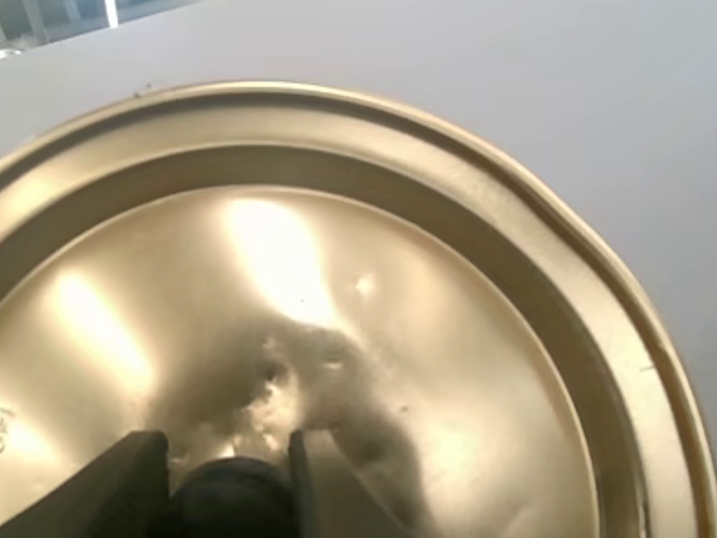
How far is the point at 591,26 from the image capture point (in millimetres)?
562

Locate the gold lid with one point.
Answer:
(258, 307)

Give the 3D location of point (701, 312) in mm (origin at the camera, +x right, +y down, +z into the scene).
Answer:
(285, 37, 607)

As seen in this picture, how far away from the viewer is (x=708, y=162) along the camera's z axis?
599mm

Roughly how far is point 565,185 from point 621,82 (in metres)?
0.09

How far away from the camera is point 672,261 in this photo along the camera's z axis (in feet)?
1.95

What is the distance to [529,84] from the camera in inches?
21.63

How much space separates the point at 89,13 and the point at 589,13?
258.3cm

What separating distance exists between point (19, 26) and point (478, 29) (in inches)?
103.70

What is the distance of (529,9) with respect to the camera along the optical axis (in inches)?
21.50

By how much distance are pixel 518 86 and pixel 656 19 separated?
0.433 ft

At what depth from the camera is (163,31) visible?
0.47 metres

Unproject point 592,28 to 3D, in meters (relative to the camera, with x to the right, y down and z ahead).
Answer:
(0.180, -0.186, 0.562)

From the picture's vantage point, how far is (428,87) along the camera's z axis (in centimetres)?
52.6

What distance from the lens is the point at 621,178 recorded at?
57.7 centimetres
